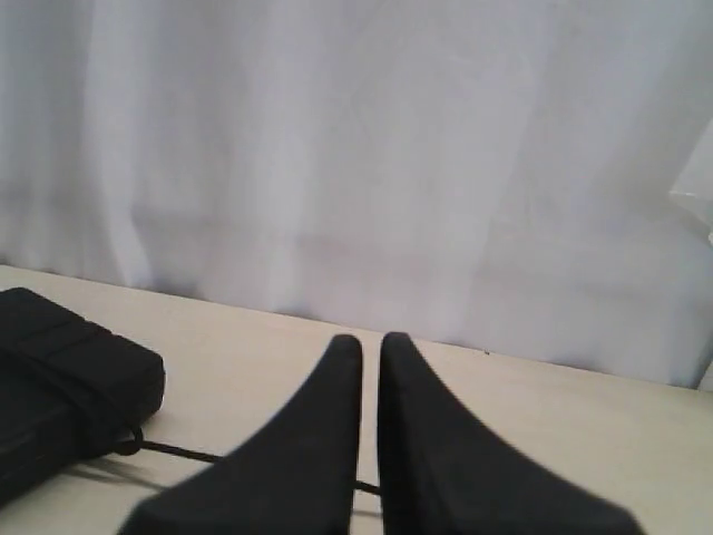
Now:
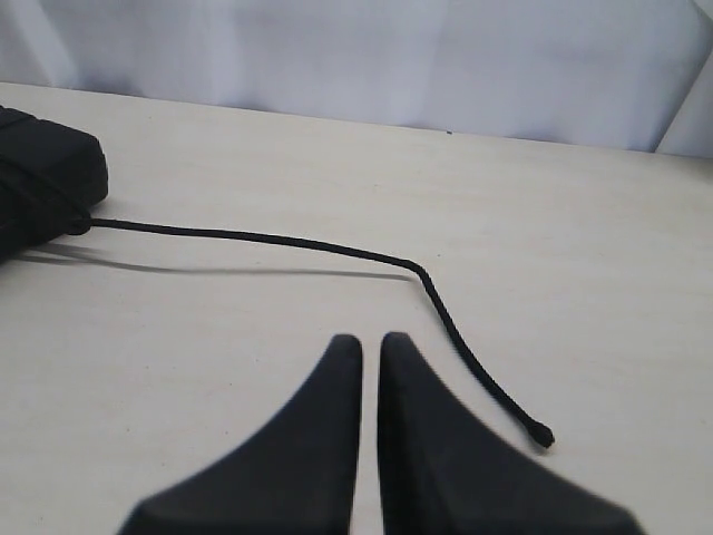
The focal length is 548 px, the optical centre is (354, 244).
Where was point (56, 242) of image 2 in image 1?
[105, 458]
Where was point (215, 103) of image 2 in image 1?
[268, 308]
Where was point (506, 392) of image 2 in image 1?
out of view
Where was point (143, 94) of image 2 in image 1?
[206, 297]
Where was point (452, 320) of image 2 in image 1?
out of view
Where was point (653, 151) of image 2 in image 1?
[695, 387]
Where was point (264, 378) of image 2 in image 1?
out of view
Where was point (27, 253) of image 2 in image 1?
[76, 467]
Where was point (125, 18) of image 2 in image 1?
[202, 234]
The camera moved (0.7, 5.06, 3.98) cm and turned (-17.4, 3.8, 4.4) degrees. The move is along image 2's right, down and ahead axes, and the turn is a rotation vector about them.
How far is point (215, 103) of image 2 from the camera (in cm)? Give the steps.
Match in image 1: (268, 308)
Lens distortion: small
With the camera's turn undone = (268, 308) rotated by (17.4, -3.8, -4.4) degrees = (228, 148)
Disparity in y = 148 - 103 = 45 px
Pixels from centre = 148 - 244 = -96 px
Depth = (focal length · move down - pixels from centre · move ahead) / disparity = (548 · 5.06 - (-96) · 3.98) / 45 = (2772.88 - (-382.08)) / 45 = 3154.96 / 45 = 70.1 cm
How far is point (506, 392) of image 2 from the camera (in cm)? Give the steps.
Match in image 1: out of view, so can't triangulate
Estimated depth ≈ 36.7 cm
